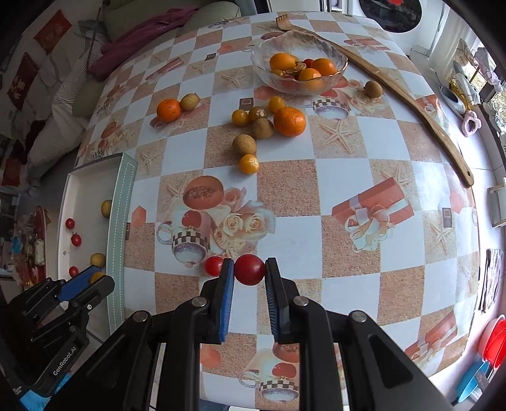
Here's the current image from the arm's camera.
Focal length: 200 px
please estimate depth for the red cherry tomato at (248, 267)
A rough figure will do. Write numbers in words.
Eleven centimetres
